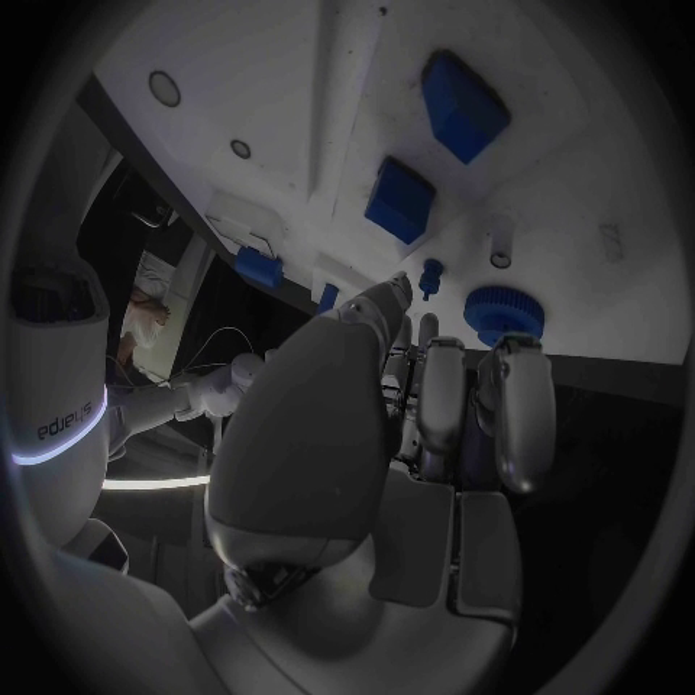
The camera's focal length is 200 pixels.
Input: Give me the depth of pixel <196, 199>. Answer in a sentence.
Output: Seen from the camera, pixel <196, 199> lies at a depth of 14.4 cm.
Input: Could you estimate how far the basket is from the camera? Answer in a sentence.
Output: I don't see any basket in this image.
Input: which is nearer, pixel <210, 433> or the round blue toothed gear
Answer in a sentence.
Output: Looking at pixel <210, 433> and the round blue toothed gear, the camera sits closer to the round blue toothed gear.
